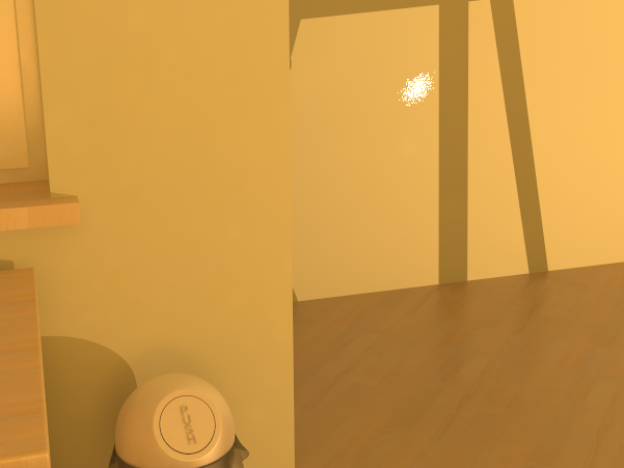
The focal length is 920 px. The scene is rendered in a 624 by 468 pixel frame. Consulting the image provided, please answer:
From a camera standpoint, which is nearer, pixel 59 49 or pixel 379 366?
pixel 59 49

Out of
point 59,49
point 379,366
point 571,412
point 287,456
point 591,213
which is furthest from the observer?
point 591,213

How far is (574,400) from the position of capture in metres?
2.71

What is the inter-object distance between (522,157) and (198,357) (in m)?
2.09

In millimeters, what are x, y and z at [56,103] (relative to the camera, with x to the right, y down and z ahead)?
(-459, -235, 1639)

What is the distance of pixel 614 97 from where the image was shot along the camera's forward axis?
11.9 ft

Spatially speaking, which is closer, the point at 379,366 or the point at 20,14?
the point at 20,14

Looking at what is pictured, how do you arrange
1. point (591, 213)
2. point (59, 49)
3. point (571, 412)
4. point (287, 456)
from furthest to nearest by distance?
1. point (591, 213)
2. point (571, 412)
3. point (287, 456)
4. point (59, 49)

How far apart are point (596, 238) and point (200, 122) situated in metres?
2.49

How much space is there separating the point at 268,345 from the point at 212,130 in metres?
0.47

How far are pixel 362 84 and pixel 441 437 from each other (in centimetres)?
135

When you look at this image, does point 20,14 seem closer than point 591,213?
Yes

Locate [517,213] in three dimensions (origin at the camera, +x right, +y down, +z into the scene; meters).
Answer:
(0.81, -0.08, 3.65)

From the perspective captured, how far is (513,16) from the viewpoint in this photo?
3.40m

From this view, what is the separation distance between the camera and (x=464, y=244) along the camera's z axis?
3.61m

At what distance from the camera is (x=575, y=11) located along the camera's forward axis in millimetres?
3474

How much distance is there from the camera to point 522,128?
3.55m

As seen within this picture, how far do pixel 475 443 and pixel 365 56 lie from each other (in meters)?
1.45

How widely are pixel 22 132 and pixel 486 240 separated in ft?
7.44

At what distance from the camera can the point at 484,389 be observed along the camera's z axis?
2776 mm

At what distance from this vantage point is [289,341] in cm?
192

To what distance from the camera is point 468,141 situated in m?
3.49

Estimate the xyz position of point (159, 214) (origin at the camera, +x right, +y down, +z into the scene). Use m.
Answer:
(-0.29, -0.04, 1.76)
